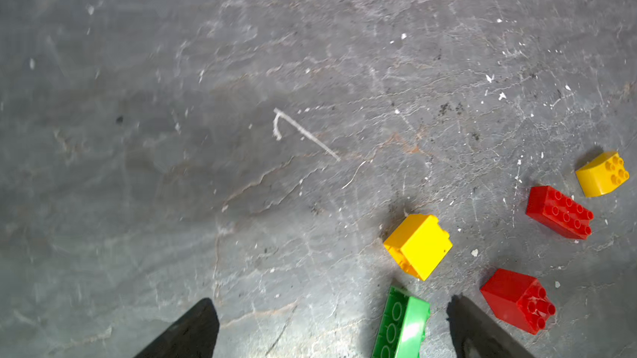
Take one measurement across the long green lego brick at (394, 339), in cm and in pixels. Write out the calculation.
Physical span: about 3.6 cm
Edges: (377, 336), (420, 346)
Span in pixels = sqrt((420 - 377)^2 + (346 - 336)^2) = 44 px
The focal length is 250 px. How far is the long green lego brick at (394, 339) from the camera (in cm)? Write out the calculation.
Distance from the camera = focal length * physical span / span in pixels = 250 * 3.6 / 44 = 20.5 cm
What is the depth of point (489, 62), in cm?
28.6
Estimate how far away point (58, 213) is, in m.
0.167
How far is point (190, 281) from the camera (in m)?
0.182
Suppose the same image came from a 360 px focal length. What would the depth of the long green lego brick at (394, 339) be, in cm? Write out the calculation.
Distance from the camera = focal length * physical span / span in pixels = 360 * 3.6 / 44 = 29.5 cm
